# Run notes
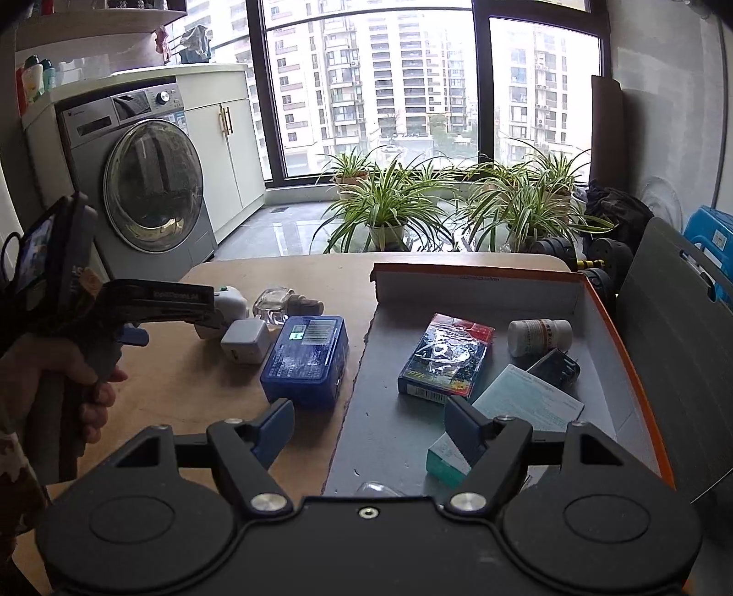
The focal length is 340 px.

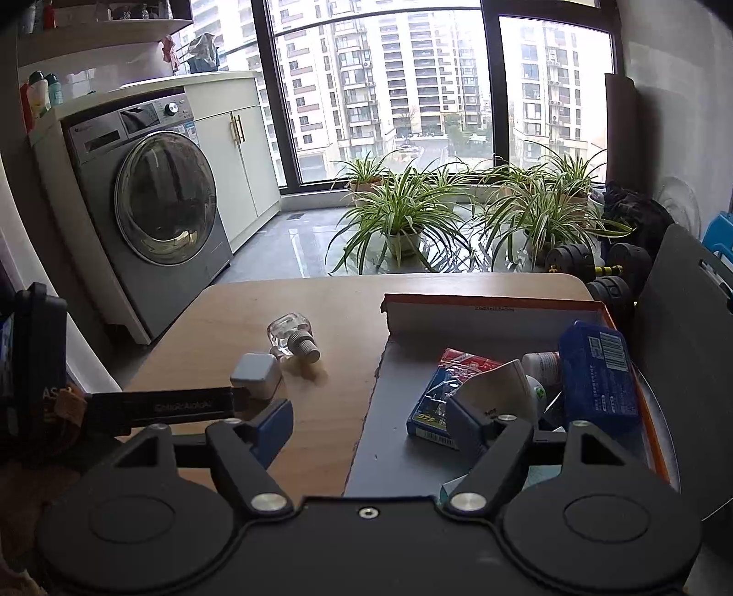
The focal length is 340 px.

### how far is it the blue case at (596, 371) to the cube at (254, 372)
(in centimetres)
29.9 cm

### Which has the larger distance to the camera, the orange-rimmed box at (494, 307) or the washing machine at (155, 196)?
the washing machine

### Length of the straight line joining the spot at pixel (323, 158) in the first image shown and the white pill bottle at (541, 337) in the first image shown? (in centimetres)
191.0 cm

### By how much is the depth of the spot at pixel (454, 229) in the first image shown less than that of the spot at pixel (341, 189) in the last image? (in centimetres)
69.6 cm

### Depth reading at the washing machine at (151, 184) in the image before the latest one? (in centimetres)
97.0 cm

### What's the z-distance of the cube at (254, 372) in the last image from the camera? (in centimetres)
31.3 cm

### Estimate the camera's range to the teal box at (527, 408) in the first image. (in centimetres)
21.3 cm

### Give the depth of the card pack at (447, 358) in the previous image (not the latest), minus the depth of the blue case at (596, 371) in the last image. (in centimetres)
6.0 cm

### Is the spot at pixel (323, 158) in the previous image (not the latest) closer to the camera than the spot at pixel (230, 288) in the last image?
no

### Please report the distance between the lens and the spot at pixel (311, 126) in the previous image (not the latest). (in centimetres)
173.8 cm

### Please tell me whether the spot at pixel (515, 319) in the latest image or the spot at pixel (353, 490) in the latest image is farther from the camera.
the spot at pixel (515, 319) in the latest image

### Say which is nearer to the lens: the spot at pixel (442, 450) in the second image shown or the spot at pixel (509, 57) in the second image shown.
the spot at pixel (442, 450) in the second image shown

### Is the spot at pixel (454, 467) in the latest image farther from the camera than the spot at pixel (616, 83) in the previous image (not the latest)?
no

